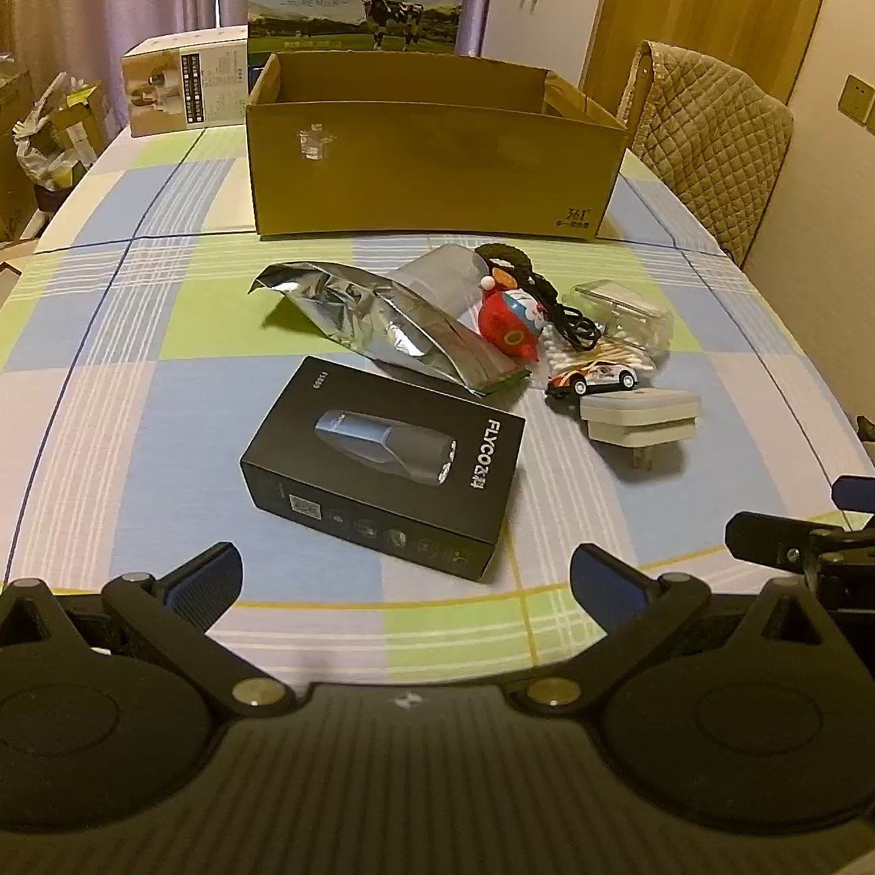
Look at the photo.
Suppose the cardboard box at (432, 175) gets the label 'smaller item' and the black flyco box at (385, 466) gets 'larger item'. Is that labeling mistaken?
Answer: Yes.
If the cardboard box at (432, 175) were tagged 'small' and the black flyco box at (385, 466) tagged 'large', would the tags be wrong?
Answer: Yes.
